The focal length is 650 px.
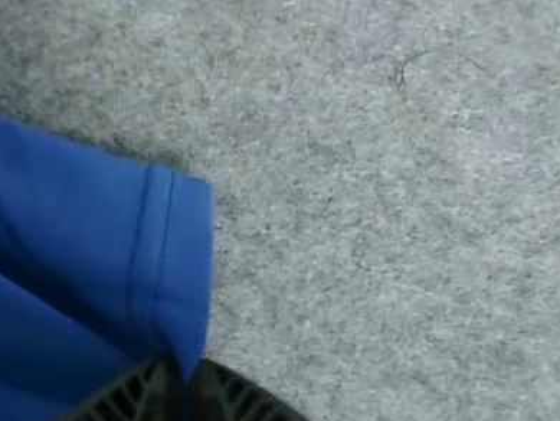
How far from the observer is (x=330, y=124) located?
0.653 ft

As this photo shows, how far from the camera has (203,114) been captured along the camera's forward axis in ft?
0.634

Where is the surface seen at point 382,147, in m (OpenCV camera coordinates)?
(0.031, -0.019, 0.199)

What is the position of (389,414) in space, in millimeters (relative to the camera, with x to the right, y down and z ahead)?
(29, 54, 171)

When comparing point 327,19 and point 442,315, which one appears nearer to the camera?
point 442,315

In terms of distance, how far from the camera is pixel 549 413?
0.585 ft

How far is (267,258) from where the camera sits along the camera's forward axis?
0.181 metres

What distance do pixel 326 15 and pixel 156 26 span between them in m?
0.054

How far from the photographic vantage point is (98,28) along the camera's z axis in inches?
7.80

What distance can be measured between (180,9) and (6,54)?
0.053 metres

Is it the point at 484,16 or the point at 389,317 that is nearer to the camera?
the point at 389,317

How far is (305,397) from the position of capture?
170 mm

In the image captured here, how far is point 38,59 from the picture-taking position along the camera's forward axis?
0.627 ft

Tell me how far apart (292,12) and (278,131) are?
42mm

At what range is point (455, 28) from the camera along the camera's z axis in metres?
0.219

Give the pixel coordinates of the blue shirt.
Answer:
(170, 355)
